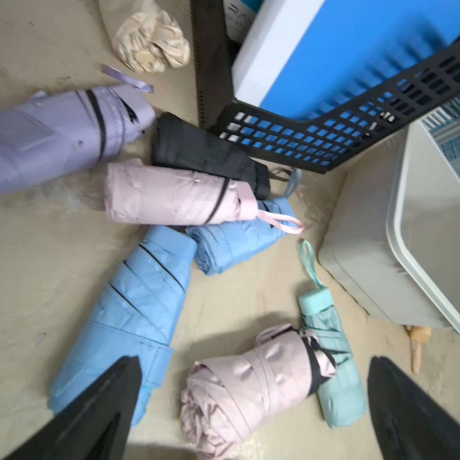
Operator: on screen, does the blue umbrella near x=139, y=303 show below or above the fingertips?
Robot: above
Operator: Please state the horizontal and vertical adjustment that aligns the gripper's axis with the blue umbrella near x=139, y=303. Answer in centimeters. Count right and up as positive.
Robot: (-10.1, -7.0)
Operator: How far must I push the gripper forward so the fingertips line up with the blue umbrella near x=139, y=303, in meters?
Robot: 0.108
